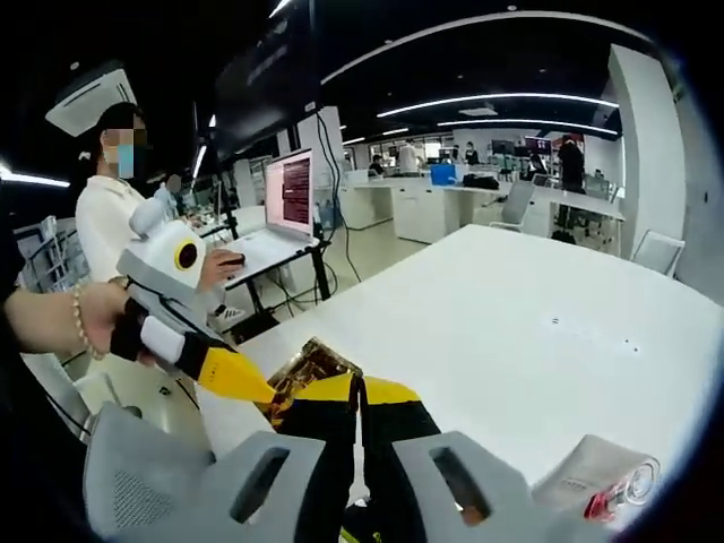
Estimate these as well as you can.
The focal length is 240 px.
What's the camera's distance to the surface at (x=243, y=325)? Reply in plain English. The depth of the surface at (x=243, y=325) is 1.55 metres.
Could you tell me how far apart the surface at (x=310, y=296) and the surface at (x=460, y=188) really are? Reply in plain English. The distance of the surface at (x=310, y=296) from the surface at (x=460, y=188) is about 1.86 metres.
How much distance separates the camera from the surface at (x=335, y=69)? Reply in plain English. The depth of the surface at (x=335, y=69) is 2.59 metres.
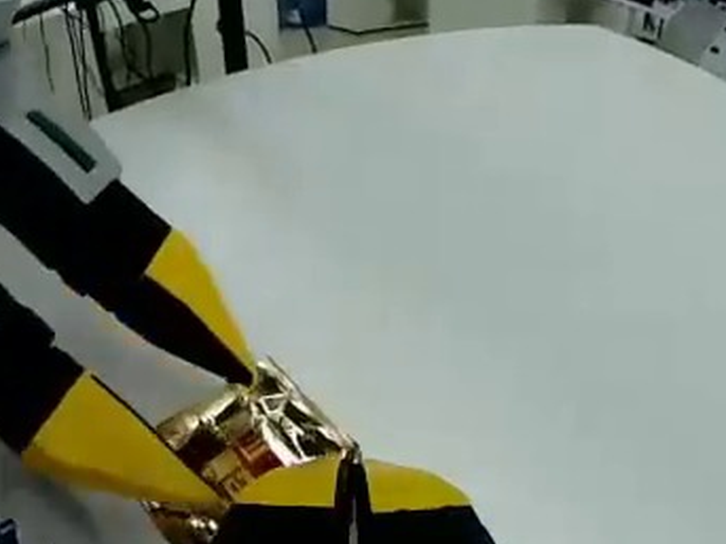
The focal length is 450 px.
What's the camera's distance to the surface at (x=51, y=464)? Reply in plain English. The depth of the surface at (x=51, y=464) is 0.07 metres.
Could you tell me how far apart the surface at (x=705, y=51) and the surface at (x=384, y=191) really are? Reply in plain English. The distance of the surface at (x=705, y=51) from the surface at (x=384, y=191) is about 1.76 metres.
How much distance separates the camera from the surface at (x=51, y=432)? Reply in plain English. The depth of the surface at (x=51, y=432) is 0.07 metres.
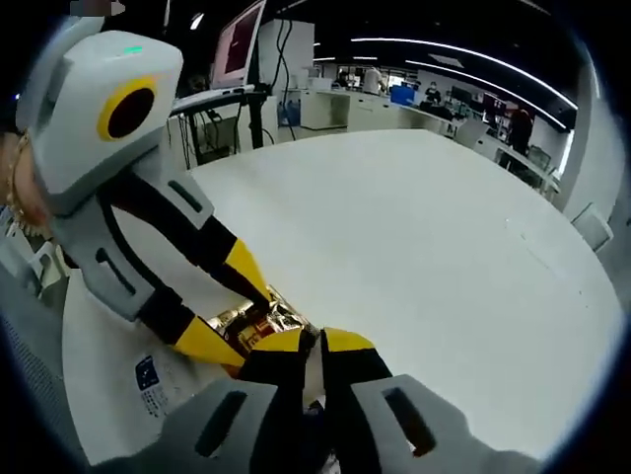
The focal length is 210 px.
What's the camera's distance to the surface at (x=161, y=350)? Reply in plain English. The depth of the surface at (x=161, y=350) is 0.10 metres.
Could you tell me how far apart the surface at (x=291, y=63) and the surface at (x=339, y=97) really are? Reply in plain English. The distance of the surface at (x=291, y=63) from the surface at (x=339, y=97) is about 1.17 metres.
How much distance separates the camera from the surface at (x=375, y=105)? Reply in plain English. The depth of the surface at (x=375, y=105) is 2.08 metres.
